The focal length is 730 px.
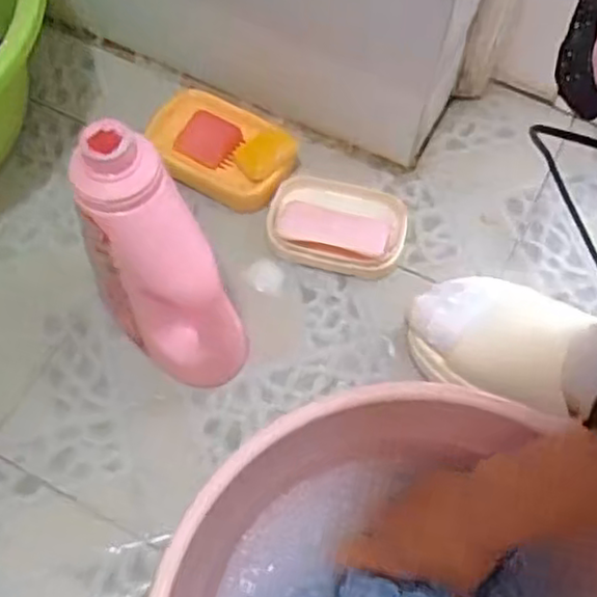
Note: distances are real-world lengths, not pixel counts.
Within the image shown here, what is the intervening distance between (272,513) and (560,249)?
0.354m

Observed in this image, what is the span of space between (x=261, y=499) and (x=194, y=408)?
0.356ft

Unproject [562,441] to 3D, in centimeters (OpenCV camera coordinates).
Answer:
(15.8, 8.6, 43.6)

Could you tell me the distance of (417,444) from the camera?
1.631ft

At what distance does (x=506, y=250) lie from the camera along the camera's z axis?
0.652 m

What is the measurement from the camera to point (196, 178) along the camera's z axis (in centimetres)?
66.3

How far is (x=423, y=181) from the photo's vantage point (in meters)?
0.678

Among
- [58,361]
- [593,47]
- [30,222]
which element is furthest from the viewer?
[30,222]

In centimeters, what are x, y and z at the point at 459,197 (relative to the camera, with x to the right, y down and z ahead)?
(14.9, -9.3, 67.5)

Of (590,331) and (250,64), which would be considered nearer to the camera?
(590,331)

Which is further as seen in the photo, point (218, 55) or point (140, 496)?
point (218, 55)

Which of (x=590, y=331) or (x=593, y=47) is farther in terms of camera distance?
(x=590, y=331)

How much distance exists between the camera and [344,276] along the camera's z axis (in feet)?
2.070

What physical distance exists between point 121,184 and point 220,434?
0.217 m

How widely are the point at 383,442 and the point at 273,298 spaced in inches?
6.85

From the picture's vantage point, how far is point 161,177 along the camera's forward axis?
0.463m

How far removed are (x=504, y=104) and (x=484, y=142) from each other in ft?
0.180

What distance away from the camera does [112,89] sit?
744 mm

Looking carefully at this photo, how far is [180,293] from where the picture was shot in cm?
49.9

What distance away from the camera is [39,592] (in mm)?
515

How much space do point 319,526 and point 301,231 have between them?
25.1cm

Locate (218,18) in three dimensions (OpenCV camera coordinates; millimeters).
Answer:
(-71, -250, 651)

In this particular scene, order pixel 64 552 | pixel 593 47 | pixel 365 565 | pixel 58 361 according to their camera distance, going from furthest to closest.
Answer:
pixel 58 361 → pixel 64 552 → pixel 365 565 → pixel 593 47
